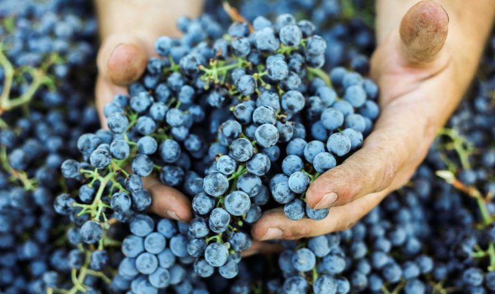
As far as I can tell, the grape cluster at pixel (271, 132) is 30 centimetres from the camera.
A string stretched from pixel (267, 122) to pixel (469, 29) would measure 19 centimetres.
The estimated depth of pixel (267, 122) from the camera is 31 centimetres.
